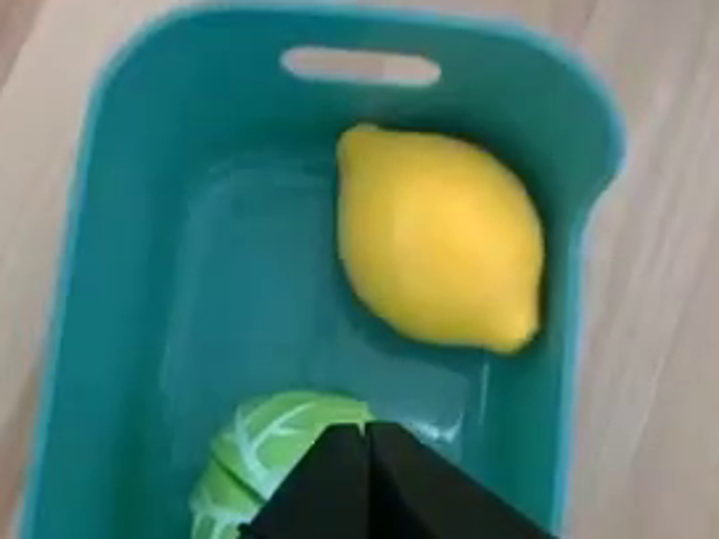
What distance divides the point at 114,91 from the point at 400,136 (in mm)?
64

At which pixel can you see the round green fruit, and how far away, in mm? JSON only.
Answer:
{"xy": [249, 474], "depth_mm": 170}

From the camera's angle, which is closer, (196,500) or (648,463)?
(196,500)

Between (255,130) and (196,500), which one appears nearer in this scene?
(196,500)

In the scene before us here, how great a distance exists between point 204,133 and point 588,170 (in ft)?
0.284

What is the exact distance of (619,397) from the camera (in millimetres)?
219

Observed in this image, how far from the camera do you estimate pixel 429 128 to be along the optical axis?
0.201 meters

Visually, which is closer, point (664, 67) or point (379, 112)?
point (379, 112)

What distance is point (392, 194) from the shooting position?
0.186 metres

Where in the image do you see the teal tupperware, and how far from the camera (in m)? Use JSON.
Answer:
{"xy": [313, 334], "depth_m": 0.214}

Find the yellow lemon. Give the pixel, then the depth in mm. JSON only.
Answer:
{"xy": [437, 236], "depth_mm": 182}

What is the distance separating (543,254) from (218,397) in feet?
0.277

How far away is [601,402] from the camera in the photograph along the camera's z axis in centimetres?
21.9

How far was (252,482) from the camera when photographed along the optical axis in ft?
0.557

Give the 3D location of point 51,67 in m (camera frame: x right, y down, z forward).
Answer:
(-0.083, -0.054, 0.226)

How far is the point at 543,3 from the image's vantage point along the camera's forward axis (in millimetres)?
238

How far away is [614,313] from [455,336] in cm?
5.5

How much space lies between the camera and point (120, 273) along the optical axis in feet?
0.612

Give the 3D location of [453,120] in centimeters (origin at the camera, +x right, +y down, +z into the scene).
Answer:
(2.0, -3.3, 19.6)

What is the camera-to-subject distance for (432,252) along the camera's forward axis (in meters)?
0.182
